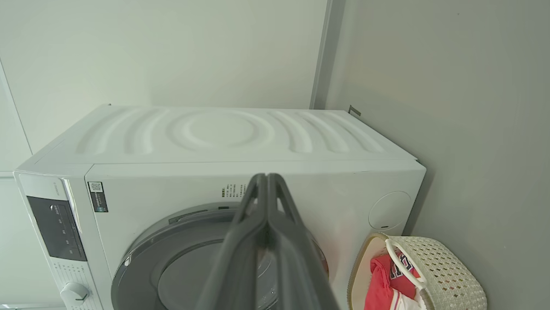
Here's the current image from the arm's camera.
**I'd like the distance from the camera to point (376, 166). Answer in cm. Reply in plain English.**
The range from the camera to point (376, 166) is 58.7 centimetres.

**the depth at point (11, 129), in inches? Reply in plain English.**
The estimated depth of point (11, 129) from the camera is 36.3 inches.

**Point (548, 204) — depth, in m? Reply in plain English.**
Point (548, 204) sits 0.389 metres from the camera.

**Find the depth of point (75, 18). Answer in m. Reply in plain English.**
Relative to the camera, point (75, 18) sits at a depth of 0.862 metres.

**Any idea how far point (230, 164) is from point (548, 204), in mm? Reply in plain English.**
As the crow flies, point (230, 164) to point (548, 204) is 515 millimetres.

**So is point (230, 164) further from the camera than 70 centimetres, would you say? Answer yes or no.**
no

